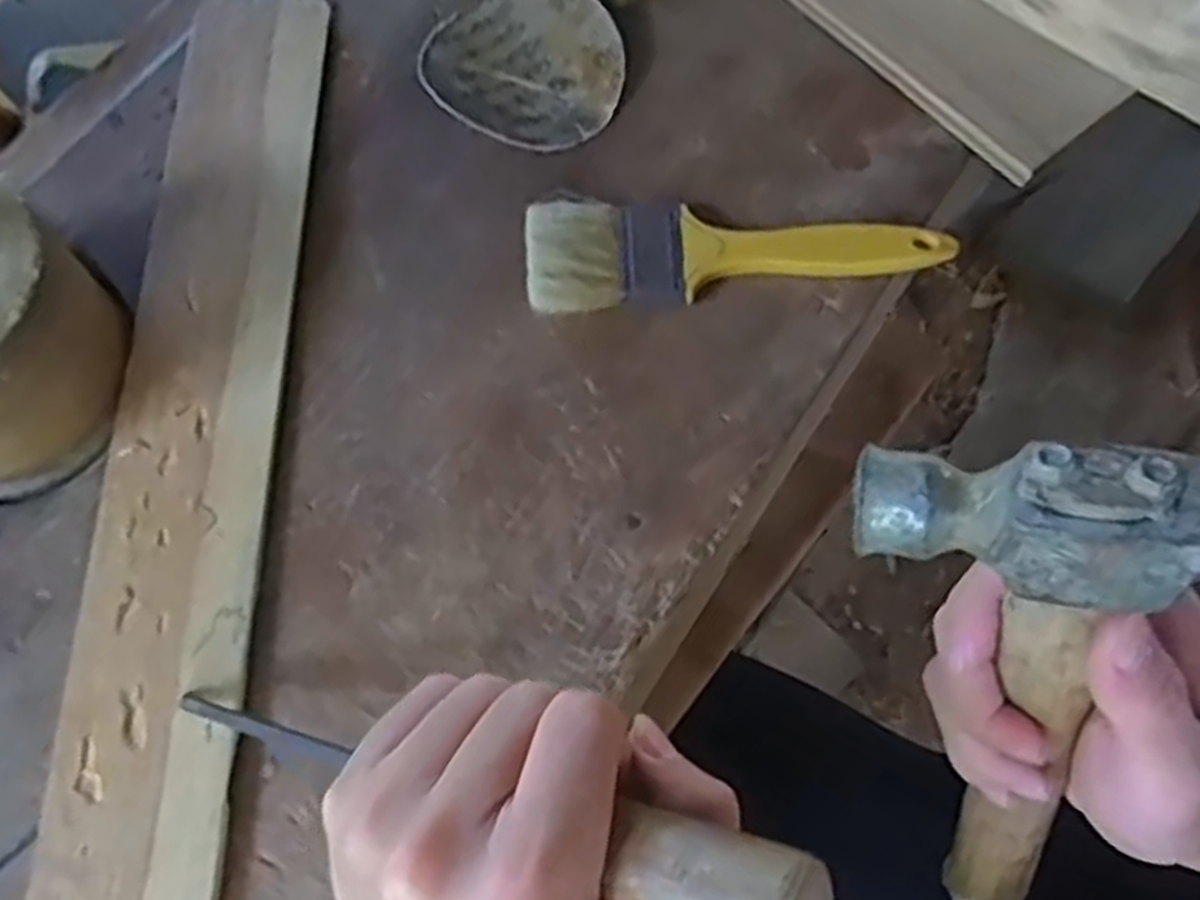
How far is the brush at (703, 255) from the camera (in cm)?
41.3
